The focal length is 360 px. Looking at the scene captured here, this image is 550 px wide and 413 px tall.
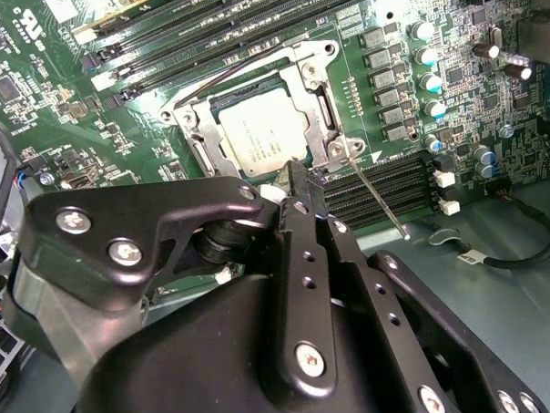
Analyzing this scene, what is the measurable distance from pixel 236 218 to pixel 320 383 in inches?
2.28

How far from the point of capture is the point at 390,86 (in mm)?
188

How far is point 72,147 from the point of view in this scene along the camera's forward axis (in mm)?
207

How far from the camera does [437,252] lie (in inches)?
8.44

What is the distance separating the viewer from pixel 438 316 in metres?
0.100

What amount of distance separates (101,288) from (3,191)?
0.541 feet

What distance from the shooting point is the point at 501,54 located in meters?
0.183

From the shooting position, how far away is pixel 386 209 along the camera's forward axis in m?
0.220

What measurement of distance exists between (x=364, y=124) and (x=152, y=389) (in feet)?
0.586

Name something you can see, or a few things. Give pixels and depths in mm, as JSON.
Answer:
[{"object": "thin metal locking lever", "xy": [378, 195], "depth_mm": 219}, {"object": "cpu cover", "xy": [317, 84], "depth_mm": 186}]

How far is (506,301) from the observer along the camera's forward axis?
172 millimetres

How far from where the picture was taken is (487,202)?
0.225 meters

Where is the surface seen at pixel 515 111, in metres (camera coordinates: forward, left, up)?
(0.198, -0.134, 0.053)

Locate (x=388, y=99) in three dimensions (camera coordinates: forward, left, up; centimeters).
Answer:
(18.9, -6.0, 5.6)

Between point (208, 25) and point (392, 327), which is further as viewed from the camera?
point (208, 25)

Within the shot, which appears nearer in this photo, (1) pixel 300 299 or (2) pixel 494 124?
(1) pixel 300 299

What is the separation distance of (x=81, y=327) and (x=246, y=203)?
0.058 m

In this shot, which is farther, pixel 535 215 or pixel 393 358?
pixel 535 215
